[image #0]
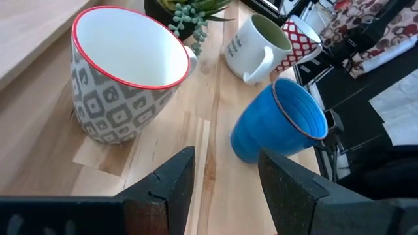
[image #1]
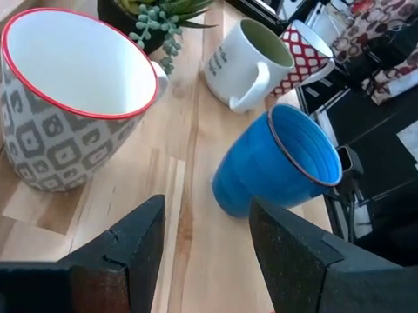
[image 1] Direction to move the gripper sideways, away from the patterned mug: right.
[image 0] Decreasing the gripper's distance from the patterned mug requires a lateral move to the left.
